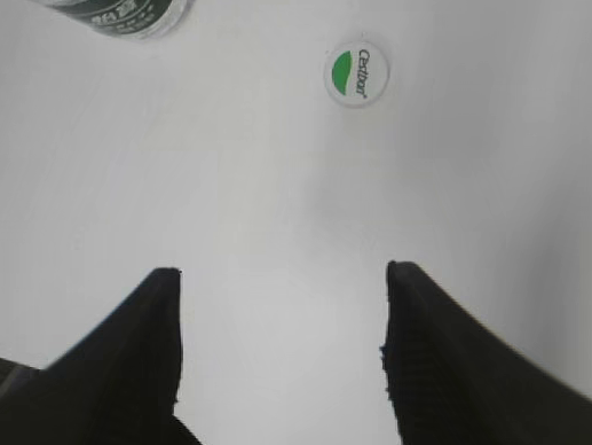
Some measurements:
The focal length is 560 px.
Q: From where this photo was taken, how far away is the spot at pixel x=301, y=13?
A: 283 mm
Q: How much is the distance from the spot at pixel x=84, y=275 to the spot at pixel x=418, y=294?
A: 257 mm
Q: Compare the depth of the spot at pixel x=84, y=275 and the spot at pixel x=418, y=294; which is closer to the camera?
A: The spot at pixel x=418, y=294
Q: I'd like the distance from the camera to the spot at pixel x=322, y=87.
A: 287 mm
Q: Depth estimate for the spot at pixel x=308, y=149, please.
A: 291 mm
